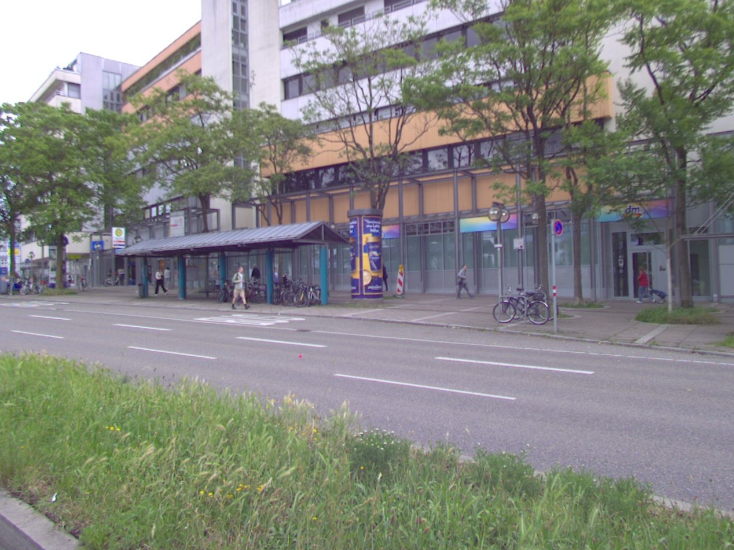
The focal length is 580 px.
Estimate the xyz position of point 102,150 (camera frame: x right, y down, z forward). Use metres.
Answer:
(-18.80, -8.66, 40.80)

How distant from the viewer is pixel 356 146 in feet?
96.6

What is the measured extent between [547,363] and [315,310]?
48.9 ft

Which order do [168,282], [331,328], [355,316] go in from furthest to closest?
1. [168,282]
2. [355,316]
3. [331,328]

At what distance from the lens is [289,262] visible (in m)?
39.8

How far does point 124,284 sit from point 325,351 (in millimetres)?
44122

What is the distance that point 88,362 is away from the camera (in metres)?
10.1

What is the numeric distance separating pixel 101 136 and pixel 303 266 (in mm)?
15681

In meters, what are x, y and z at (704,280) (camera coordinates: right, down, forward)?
(16.15, 0.23, 27.65)

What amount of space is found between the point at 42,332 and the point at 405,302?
1602 centimetres

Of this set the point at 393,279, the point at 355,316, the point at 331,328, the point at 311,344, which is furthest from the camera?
the point at 393,279

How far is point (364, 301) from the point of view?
25049 millimetres

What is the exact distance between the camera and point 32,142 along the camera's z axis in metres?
39.7

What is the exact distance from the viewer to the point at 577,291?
28.7 m

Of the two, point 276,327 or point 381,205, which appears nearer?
point 276,327

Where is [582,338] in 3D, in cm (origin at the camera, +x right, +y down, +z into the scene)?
(536, 152, 1444)

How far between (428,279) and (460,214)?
414 cm

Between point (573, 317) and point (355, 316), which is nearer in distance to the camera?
point (573, 317)

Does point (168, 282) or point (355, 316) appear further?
point (168, 282)

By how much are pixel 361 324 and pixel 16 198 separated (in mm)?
36296

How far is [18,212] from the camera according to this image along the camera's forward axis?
37.5 m

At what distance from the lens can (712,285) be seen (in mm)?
25313

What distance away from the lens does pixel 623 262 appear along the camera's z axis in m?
27.5
